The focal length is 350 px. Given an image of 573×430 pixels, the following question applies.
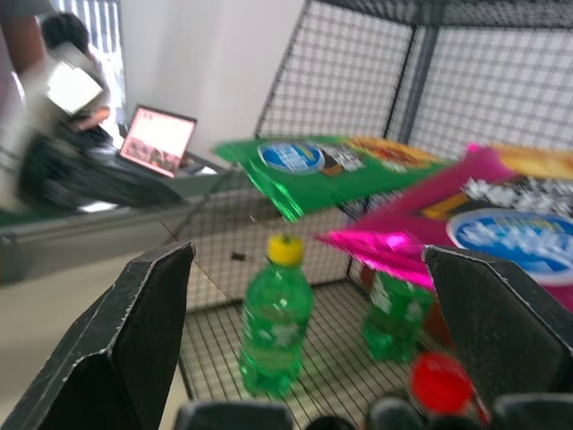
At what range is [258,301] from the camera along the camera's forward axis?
0.314 metres

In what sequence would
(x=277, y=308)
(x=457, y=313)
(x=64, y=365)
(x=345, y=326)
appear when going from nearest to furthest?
(x=64, y=365) < (x=457, y=313) < (x=277, y=308) < (x=345, y=326)

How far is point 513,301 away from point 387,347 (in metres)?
0.355

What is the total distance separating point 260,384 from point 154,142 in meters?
0.925

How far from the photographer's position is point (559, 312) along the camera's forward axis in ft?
0.208

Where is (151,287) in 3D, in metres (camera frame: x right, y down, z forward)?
(-0.026, 0.014, 0.071)

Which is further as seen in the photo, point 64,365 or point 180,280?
point 180,280

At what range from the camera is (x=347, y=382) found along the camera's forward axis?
35.6cm

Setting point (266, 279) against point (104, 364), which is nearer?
point (104, 364)

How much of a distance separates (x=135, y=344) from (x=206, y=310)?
387mm

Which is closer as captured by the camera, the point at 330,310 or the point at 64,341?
the point at 64,341

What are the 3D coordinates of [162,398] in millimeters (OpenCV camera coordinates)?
(-25, 38, 73)

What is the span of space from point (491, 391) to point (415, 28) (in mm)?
436

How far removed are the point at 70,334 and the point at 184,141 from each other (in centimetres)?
103.0

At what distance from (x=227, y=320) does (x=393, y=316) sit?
0.626 feet

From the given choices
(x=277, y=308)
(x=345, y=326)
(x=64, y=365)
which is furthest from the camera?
(x=345, y=326)

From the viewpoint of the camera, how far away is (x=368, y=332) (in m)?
0.405

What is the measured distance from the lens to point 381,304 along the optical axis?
1.248 feet

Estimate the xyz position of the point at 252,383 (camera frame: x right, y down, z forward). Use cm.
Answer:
(-2.8, 16.4, 34.2)

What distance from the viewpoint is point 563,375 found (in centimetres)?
5.7

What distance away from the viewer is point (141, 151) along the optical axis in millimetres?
1112

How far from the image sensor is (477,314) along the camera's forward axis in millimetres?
77

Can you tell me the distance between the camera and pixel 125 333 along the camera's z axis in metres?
0.060
